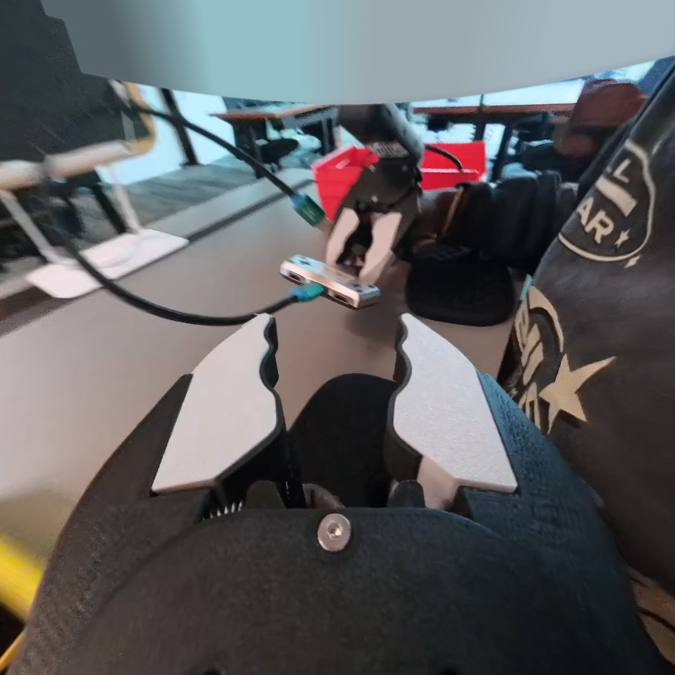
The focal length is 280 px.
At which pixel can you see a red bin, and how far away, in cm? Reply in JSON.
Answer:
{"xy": [336, 175], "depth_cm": 50.2}

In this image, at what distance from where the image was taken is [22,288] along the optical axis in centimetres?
47.0

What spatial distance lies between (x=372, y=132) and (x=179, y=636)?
32.0cm

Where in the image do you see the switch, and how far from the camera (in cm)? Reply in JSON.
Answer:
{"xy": [329, 281], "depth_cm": 25.8}

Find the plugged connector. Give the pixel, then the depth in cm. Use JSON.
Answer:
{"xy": [308, 292], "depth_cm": 24.6}

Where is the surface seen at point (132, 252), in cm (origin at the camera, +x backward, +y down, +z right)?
(-52.5, -15.8, -38.0)

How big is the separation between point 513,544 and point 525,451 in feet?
0.075

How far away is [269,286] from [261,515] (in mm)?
394

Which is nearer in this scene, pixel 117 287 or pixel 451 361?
pixel 451 361

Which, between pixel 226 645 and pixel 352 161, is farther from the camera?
pixel 352 161

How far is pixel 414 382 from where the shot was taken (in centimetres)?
8.7

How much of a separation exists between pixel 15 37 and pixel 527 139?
3150 millimetres

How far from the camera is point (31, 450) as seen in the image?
0.251 m

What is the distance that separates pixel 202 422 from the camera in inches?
2.93

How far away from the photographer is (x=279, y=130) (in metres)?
2.272

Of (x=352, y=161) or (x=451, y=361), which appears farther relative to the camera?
(x=352, y=161)

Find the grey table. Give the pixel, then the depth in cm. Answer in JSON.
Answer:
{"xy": [109, 365], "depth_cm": 32.3}

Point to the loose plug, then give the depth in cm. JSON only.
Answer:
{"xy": [309, 211], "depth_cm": 25.1}

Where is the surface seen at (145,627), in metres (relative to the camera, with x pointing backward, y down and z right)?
(-0.040, 0.041, -0.027)

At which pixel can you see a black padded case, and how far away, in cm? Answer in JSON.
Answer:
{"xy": [456, 292], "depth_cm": 34.6}

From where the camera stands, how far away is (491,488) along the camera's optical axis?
60mm

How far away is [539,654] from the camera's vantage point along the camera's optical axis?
0.037 metres

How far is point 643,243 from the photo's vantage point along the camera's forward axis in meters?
0.150
